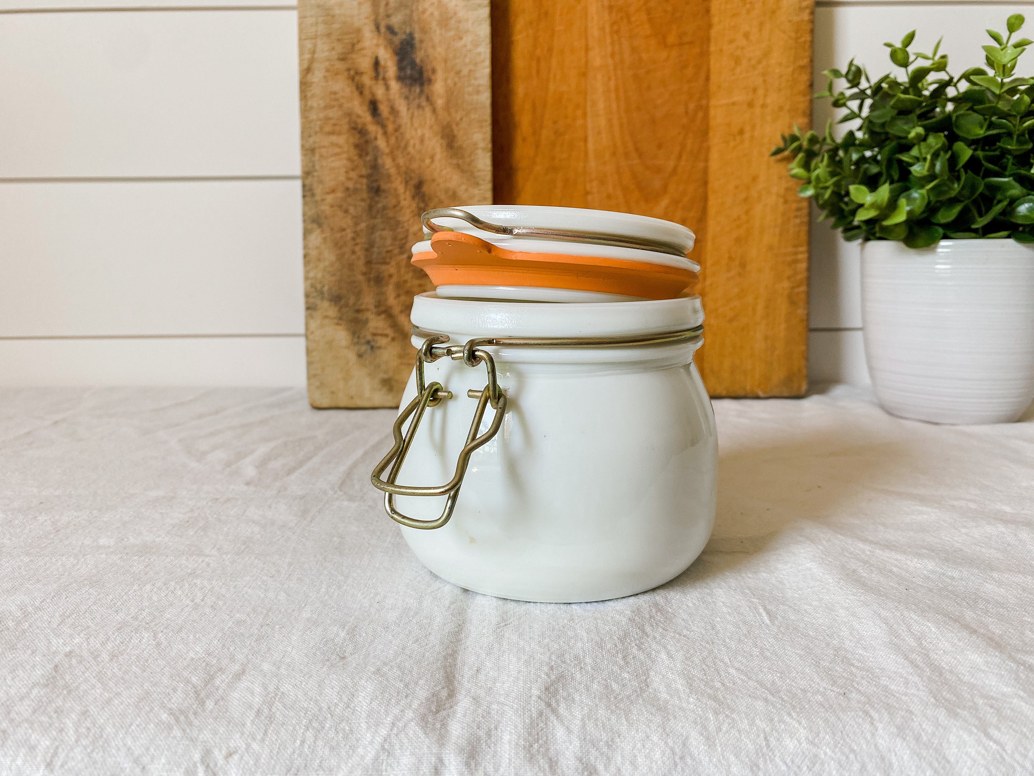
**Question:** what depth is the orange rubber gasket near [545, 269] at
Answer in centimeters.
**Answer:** 35.5 centimetres.

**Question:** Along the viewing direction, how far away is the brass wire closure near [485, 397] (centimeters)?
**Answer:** 34.7 centimetres.

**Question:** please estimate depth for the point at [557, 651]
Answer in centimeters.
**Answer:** 34.4 centimetres.

